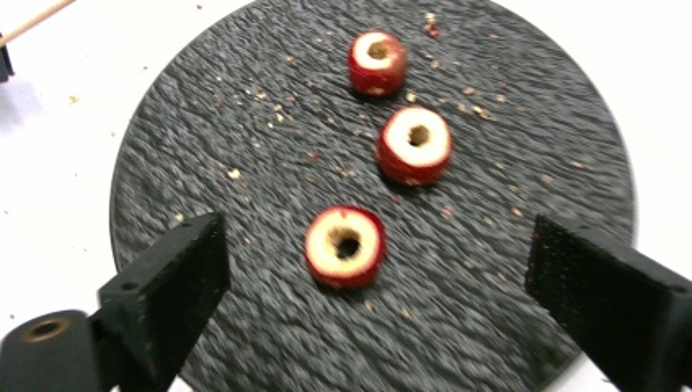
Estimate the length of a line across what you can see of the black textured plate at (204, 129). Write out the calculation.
Physical size ≈ 20.5 cm
Edge pixels: (111, 196), (632, 196)
Apparent size = 632 - 111 = 521 px
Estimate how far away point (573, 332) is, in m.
0.079
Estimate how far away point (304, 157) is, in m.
0.163
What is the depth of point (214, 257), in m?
0.082
